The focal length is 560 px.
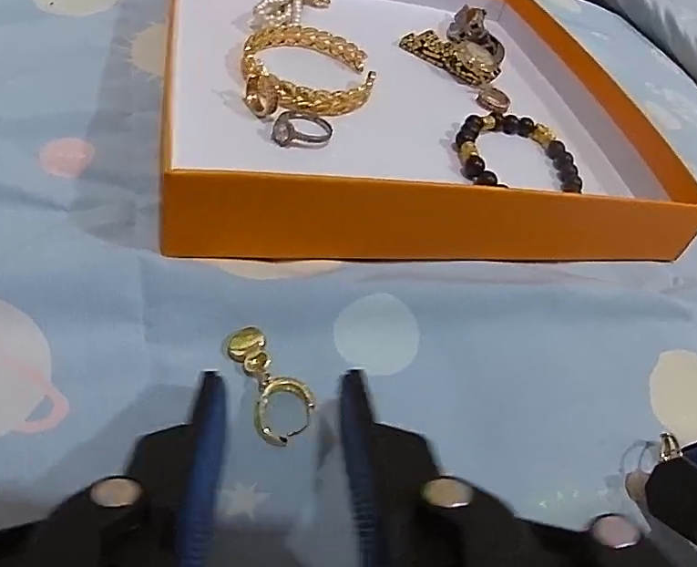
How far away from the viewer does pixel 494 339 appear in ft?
0.540

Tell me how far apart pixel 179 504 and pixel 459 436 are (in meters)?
0.084

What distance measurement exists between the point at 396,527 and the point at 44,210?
0.135 m

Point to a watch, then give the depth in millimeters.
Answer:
(455,46), 254 millimeters

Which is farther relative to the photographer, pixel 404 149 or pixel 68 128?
pixel 404 149

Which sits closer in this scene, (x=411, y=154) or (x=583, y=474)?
(x=583, y=474)

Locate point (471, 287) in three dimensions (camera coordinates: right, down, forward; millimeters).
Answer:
(39, 2, 174)

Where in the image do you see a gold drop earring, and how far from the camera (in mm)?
(272, 406), 135 mm

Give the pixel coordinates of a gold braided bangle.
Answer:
(304, 77)

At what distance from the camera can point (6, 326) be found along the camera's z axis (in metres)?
0.125

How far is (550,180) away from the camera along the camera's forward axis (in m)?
0.225

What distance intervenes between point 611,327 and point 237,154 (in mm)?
144

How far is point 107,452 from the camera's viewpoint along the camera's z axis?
116mm

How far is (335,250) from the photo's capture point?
6.33 inches

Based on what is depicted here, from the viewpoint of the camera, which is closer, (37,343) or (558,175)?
(37,343)

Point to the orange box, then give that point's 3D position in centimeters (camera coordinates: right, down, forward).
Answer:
(427, 232), at (2.3, -1.5, 16.4)

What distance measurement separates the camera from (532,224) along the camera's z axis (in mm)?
172

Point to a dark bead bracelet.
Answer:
[518,159]

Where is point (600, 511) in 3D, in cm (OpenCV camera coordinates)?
(7.2, 6.4, 13.7)

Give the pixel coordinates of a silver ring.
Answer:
(300, 132)

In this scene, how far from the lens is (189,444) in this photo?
0.311 ft

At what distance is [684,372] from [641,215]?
59mm

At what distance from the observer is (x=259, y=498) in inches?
4.73
